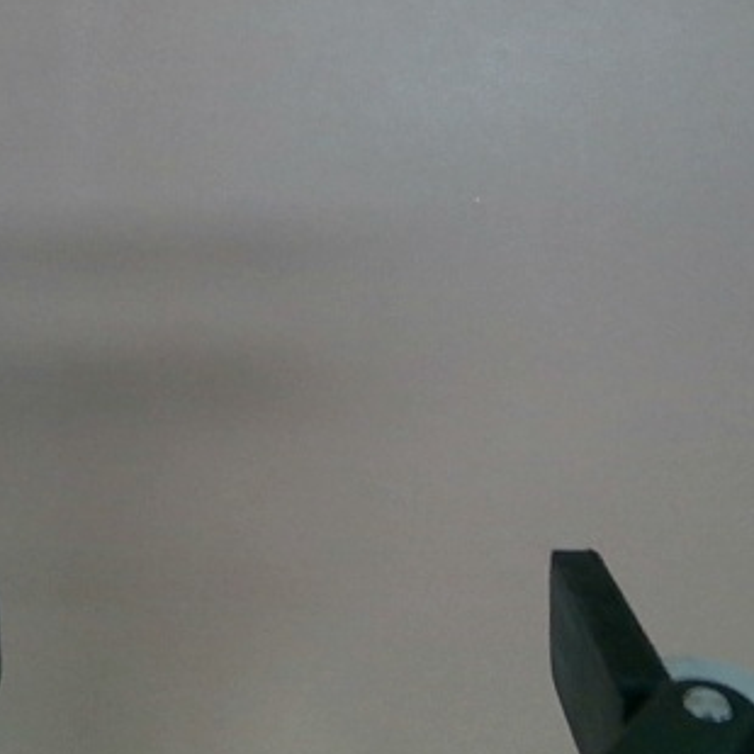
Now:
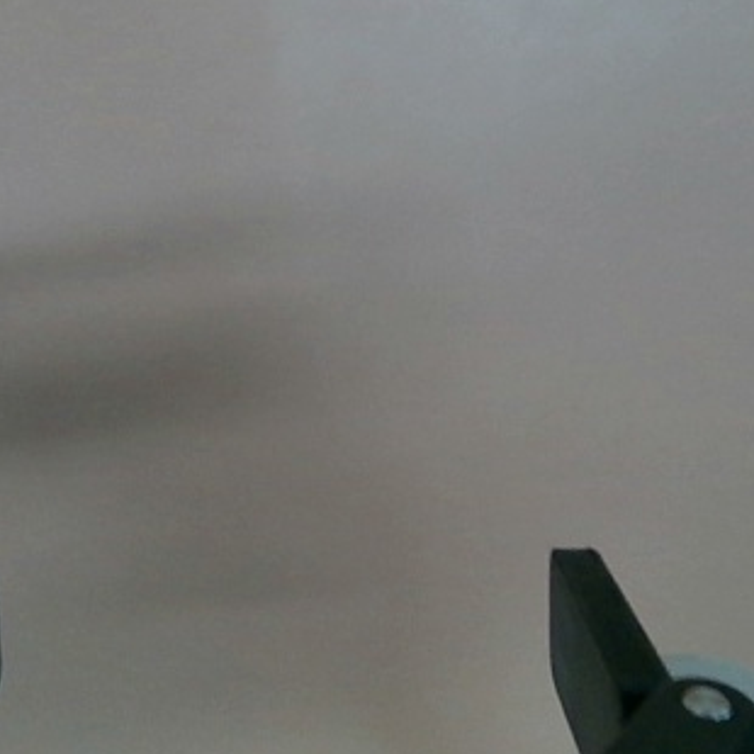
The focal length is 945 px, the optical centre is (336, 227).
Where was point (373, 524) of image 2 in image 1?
[101, 551]
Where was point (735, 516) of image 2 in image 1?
[456, 590]
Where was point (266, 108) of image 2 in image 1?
[44, 129]
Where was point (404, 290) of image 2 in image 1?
[157, 324]
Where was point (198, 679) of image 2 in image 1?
out of view
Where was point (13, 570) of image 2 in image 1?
out of view
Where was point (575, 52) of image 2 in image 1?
[348, 117]
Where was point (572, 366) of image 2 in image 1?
[313, 420]
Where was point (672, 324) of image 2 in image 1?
[414, 393]
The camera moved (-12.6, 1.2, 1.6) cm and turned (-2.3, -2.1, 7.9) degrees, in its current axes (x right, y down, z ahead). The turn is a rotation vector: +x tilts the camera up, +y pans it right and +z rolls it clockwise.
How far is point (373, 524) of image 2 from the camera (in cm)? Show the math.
Same point in image 1: (101, 551)
Lens distortion: small
With the camera's turn undone = (101, 551) rotated by (2.3, 2.1, -7.9) degrees = (183, 533)
Parallax in x = 183 - 373 = -190 px
Pixels from centre = 183 - 336 = -153 px
Depth = (focal length * move right - pixels from centre * move ahead) / parallax = (945 * (-12.6) - (-153) * 1.6) / (-190) = (-11907 - (-244.8)) / (-190) = -11662.2 / (-190) = 61.4 cm
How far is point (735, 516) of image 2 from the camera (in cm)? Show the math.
Same point in image 1: (456, 590)
Lens distortion: small
With the camera's turn undone = (456, 590) rotated by (2.3, 2.1, -7.9) degrees = (535, 527)
Parallax in x = 535 - 735 = -200 px
Pixels from centre = 535 - 336 = 199 px
Depth = (focal length * move right - pixels from centre * move ahead) / parallax = (945 * (-12.6) - 199 * 1.6) / (-200) = (-11907 - 318.4) / (-200) = -12225.4 / (-200) = 61.1 cm
